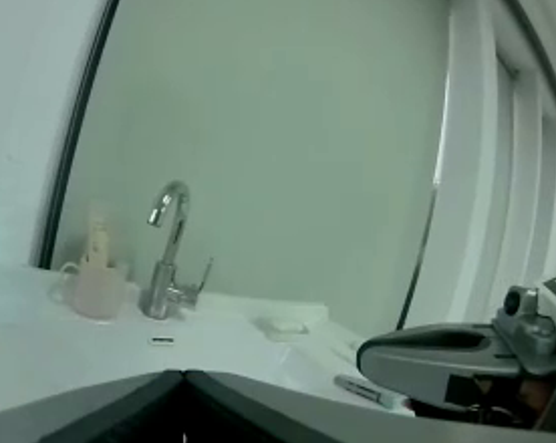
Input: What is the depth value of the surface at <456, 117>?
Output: 153.9 centimetres from the camera.
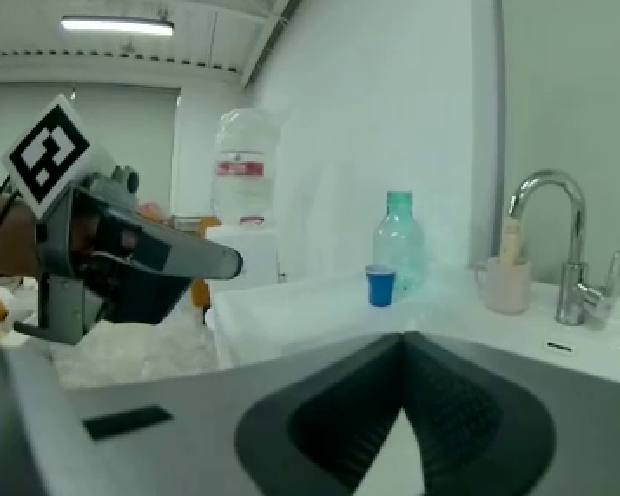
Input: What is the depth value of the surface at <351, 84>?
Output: 100.8 centimetres from the camera.
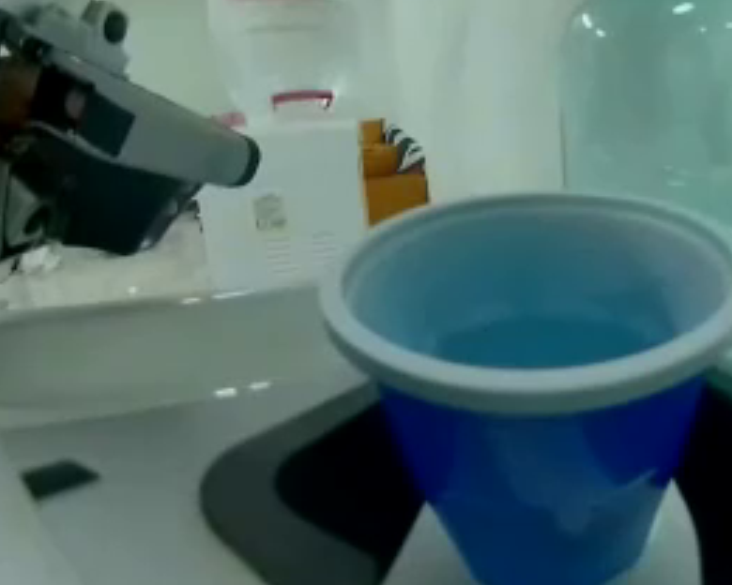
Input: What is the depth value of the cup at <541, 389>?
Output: 5.3 centimetres from the camera.
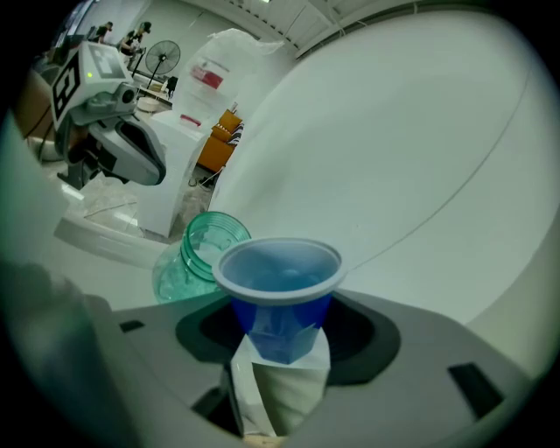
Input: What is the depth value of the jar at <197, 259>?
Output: 9.8 centimetres from the camera.
